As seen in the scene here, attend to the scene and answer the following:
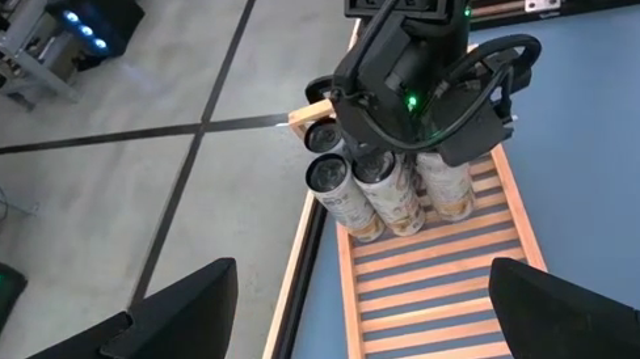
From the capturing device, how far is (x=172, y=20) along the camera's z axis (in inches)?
127.19

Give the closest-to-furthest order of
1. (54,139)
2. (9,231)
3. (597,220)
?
(597,220) → (9,231) → (54,139)

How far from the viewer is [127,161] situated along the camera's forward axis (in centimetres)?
255.8

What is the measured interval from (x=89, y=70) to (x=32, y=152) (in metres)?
0.776

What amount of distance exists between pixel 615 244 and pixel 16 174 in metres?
3.662

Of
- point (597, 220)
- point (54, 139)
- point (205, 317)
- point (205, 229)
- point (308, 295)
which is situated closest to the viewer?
point (205, 317)

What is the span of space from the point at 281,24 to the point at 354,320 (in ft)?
7.668

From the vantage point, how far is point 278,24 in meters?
2.602

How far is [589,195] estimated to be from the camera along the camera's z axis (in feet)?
1.702

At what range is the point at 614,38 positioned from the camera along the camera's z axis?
61.4 cm

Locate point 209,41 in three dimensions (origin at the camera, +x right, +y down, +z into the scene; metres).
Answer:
(-0.728, -0.906, 2.847)

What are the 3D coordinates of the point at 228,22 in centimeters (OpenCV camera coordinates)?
(-59.9, -102.8, 285.5)

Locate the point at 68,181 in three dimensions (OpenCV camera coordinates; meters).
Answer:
(-1.617, 0.015, 2.739)

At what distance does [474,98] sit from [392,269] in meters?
0.310

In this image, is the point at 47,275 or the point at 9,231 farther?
the point at 9,231

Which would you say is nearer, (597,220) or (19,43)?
(597,220)

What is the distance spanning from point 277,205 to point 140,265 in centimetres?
78.0

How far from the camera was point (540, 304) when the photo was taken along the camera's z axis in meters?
0.083

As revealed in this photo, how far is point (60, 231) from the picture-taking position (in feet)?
8.216

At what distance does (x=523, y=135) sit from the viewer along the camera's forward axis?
0.599m

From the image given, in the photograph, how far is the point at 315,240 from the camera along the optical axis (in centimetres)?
65.5

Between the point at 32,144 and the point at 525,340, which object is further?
the point at 32,144

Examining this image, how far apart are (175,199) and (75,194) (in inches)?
35.15
